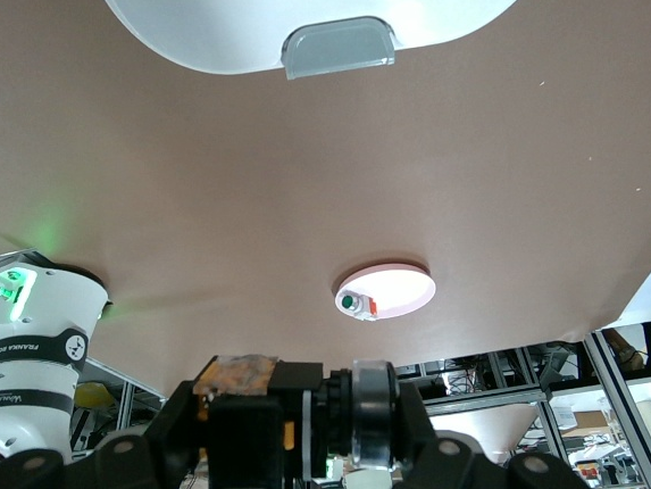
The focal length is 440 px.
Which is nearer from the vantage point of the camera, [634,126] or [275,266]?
[634,126]

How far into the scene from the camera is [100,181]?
53.5 cm

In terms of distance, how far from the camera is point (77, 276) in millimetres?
682

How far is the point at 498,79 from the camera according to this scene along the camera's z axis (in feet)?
1.511

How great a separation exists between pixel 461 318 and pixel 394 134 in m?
0.576

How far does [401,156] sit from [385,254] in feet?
0.713

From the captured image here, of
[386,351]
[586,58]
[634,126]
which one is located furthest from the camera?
[386,351]

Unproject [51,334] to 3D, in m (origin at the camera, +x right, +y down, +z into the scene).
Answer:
(-0.398, 0.131, 0.634)

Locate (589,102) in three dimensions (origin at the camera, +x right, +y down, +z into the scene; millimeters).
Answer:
(299, -160, 496)

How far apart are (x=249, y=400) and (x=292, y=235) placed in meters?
0.529

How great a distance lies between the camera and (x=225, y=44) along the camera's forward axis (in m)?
0.246

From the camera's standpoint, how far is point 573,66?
1.493 ft

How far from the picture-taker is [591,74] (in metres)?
0.465

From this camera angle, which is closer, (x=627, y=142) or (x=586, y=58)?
(x=586, y=58)

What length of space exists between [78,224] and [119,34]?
302 millimetres

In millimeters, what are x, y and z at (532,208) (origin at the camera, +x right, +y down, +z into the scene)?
(306, -53, 649)

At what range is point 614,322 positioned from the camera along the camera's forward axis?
105.4 cm

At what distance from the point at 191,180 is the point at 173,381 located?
0.776 m

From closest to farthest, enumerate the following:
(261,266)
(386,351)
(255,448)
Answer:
(255,448), (261,266), (386,351)

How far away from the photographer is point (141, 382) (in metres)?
1.132

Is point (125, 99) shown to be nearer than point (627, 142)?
Yes

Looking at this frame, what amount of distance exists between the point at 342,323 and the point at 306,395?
0.802m

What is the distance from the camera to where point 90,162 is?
1.667 ft
